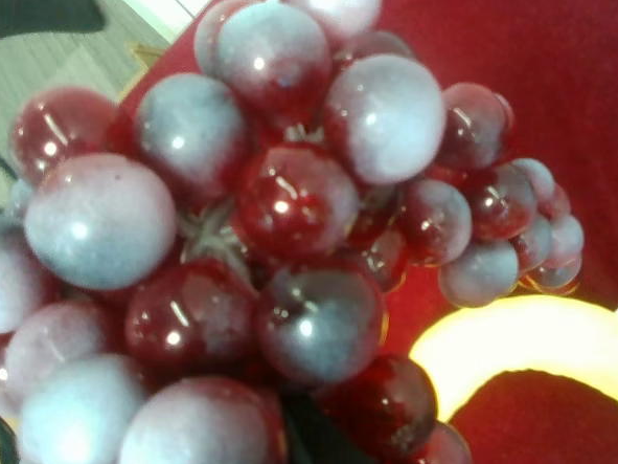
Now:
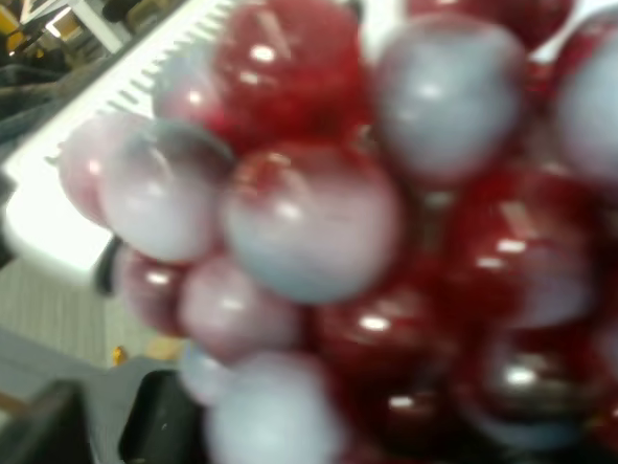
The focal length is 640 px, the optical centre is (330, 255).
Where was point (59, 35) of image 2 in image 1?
out of view
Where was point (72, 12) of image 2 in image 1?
out of view
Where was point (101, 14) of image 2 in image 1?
out of view
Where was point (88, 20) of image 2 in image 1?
out of view
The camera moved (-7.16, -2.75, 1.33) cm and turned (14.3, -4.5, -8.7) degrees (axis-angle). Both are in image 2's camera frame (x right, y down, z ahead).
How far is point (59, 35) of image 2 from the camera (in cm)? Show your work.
Same point in image 1: out of view, so can't triangulate
Depth ≈ 39.6 cm
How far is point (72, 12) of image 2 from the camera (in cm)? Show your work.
Same point in image 1: out of view, so can't triangulate
Depth ≈ 39.4 cm
